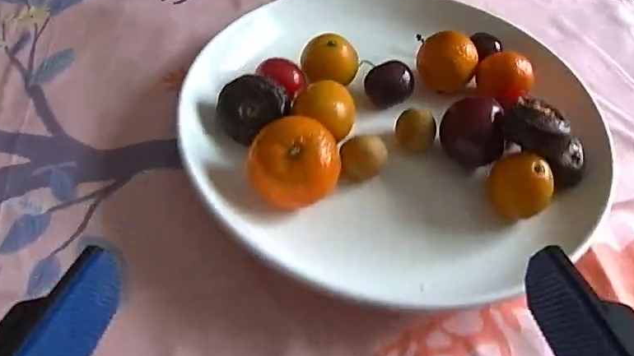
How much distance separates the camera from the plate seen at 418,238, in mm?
247 millimeters
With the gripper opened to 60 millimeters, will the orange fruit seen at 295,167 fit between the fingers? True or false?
true
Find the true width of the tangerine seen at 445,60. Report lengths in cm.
3.7 centimeters
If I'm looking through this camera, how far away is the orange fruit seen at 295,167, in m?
0.234 meters
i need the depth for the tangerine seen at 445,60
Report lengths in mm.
311 millimeters
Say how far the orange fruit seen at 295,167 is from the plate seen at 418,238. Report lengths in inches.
2.9 inches
